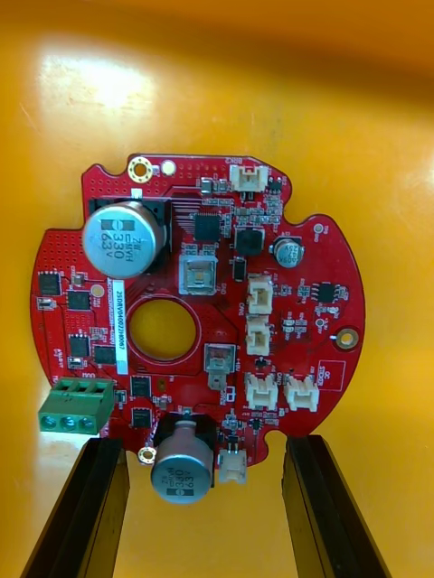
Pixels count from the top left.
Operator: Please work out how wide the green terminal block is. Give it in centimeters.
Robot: 1.8 cm
